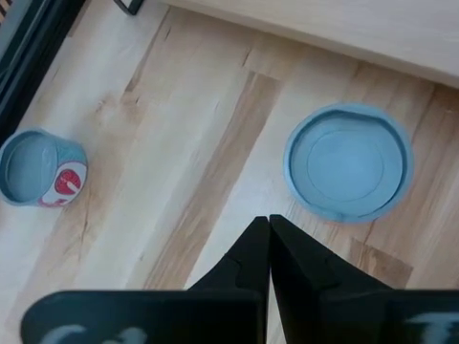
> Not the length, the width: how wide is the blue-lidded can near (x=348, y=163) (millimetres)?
65 millimetres
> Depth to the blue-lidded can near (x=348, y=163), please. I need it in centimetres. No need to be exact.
17 centimetres
